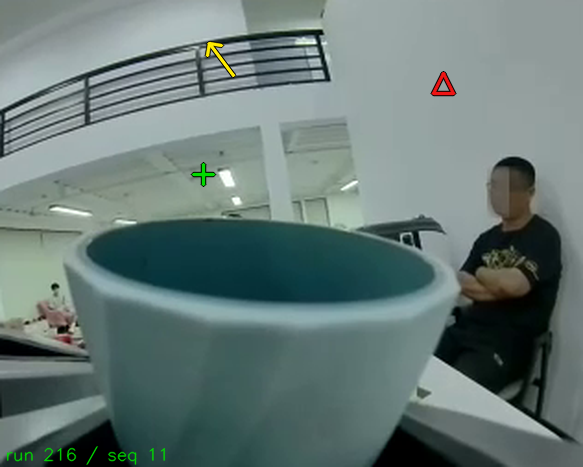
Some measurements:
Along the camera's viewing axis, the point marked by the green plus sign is 447 centimetres out.
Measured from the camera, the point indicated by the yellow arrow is 313 centimetres away.
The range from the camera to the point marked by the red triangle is 146 centimetres.
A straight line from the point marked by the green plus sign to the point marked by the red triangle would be 380 centimetres long.
